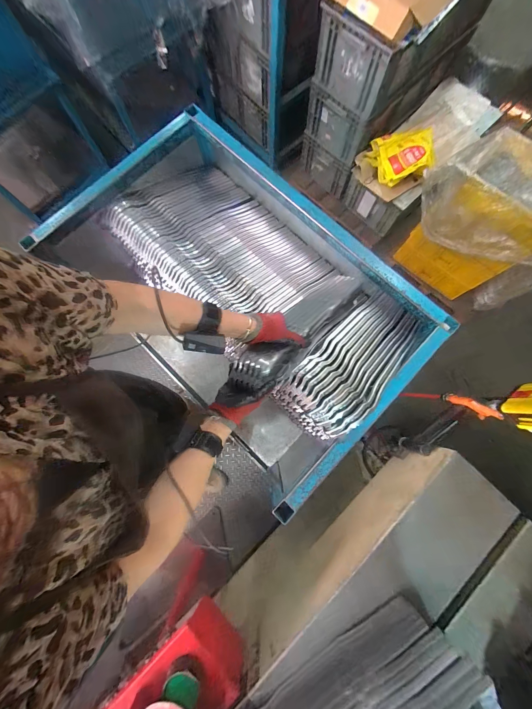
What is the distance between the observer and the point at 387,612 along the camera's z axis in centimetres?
48.7

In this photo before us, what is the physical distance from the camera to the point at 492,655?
1.613 ft

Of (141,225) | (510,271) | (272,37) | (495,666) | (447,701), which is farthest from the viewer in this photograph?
(510,271)

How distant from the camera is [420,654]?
16.21 inches

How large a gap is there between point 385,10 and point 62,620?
6.289 ft

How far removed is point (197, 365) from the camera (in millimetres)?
1043

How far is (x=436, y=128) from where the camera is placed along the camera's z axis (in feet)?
5.039

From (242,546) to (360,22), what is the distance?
2.315 meters

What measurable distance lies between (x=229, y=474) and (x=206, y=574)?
1.454 feet

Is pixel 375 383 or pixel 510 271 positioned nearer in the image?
pixel 375 383

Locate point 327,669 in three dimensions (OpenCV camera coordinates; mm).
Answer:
(108, 555, 459)

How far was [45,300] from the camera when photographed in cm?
23.9

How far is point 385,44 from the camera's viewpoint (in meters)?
1.067

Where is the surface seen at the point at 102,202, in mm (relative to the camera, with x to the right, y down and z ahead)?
(-468, -436, 747)

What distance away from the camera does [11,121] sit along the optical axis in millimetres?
1782

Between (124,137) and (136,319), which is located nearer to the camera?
(136,319)

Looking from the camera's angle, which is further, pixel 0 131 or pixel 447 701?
pixel 0 131

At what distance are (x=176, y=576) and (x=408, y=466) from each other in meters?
1.193

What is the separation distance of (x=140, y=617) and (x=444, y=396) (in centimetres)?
149.3

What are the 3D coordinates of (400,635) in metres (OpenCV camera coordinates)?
(0.231, 0.481, 0.447)

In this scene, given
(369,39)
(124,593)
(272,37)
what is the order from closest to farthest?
(124,593) < (369,39) < (272,37)

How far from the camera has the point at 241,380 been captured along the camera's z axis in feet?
1.810

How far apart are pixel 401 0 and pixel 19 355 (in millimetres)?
1775
